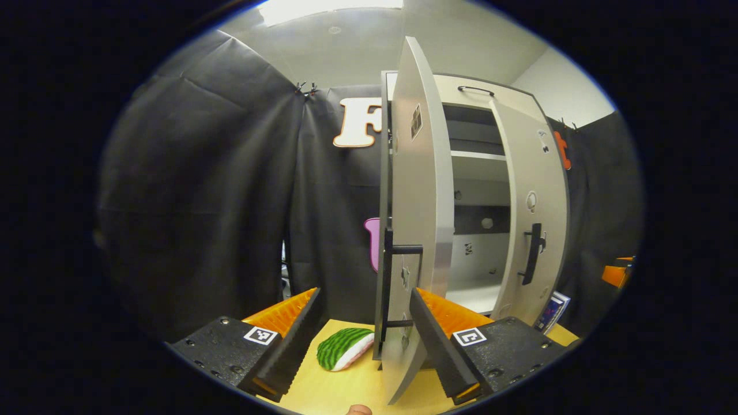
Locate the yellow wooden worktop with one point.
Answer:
(346,386)

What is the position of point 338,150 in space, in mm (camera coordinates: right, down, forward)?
(-126, -285, 732)

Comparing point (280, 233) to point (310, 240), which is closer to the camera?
point (280, 233)

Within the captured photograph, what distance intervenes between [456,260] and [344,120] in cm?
80.1

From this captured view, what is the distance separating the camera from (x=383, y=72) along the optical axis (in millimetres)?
393

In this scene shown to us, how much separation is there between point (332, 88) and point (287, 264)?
0.98 meters

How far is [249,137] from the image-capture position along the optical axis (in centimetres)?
45.1

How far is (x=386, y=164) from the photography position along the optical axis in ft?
1.17

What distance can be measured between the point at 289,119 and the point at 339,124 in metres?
0.23

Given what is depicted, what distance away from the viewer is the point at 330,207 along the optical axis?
29.04 inches

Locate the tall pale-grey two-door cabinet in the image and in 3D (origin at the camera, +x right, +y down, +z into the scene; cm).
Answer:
(478, 173), at (36.4, -13.6, 51.8)

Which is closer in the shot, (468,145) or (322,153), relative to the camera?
(468,145)

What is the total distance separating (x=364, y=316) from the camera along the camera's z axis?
75.7 cm

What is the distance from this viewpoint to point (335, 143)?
0.72 m

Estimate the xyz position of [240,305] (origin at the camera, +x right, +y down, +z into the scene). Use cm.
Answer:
(-38.8, 33.2, 38.7)

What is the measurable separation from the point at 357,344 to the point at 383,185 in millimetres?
618

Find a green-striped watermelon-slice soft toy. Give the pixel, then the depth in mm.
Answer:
(344,347), 475 mm

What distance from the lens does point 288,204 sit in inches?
26.00

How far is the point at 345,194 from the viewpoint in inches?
29.02
